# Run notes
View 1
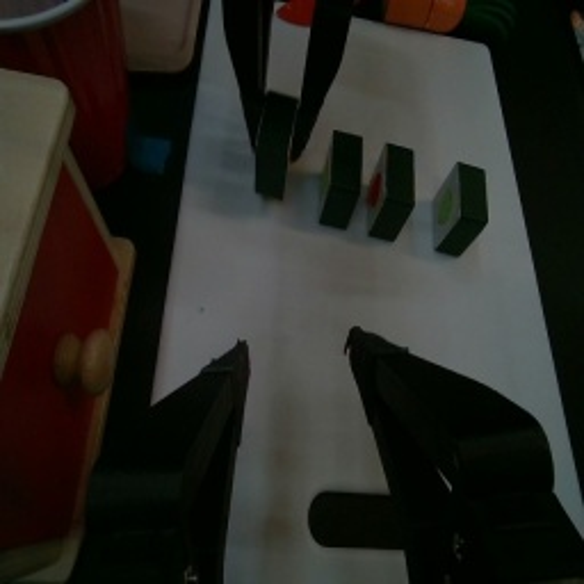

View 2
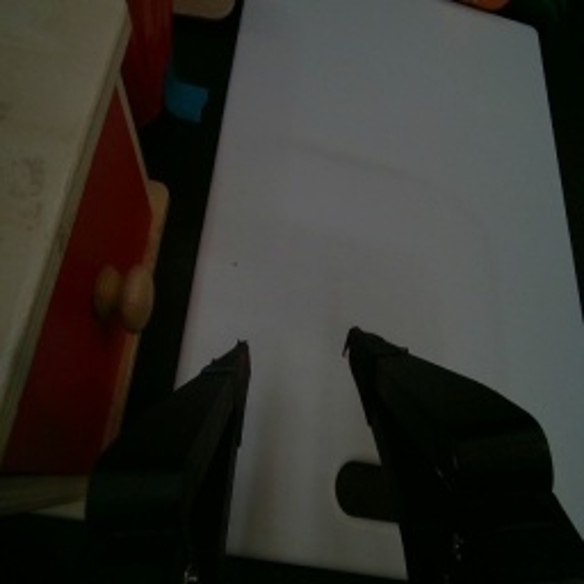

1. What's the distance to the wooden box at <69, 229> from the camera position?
approximately 0.110 m
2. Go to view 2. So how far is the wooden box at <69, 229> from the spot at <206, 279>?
approximately 0.098 m
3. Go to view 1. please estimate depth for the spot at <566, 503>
approximately 0.210 m
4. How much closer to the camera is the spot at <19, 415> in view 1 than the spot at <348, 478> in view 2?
0.061 m
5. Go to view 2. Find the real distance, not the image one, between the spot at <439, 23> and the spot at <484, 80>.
approximately 0.053 m
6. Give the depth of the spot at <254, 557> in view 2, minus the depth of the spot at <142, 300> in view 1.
-0.043 m
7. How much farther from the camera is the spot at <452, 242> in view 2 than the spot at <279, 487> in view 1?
0.044 m
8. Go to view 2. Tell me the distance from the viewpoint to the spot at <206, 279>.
approximately 0.206 m
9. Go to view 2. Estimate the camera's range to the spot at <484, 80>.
approximately 0.282 m
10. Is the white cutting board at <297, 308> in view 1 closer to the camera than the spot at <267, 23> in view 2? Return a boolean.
true
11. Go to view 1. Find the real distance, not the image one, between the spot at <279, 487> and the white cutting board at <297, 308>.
approximately 0.080 m
